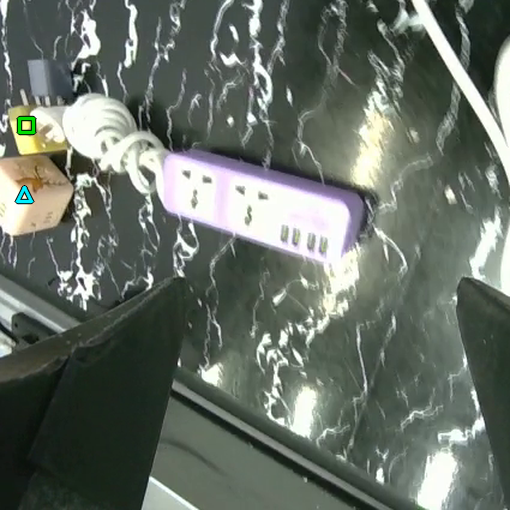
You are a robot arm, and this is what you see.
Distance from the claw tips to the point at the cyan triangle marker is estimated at 16 inches.
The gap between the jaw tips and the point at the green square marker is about 17 inches.
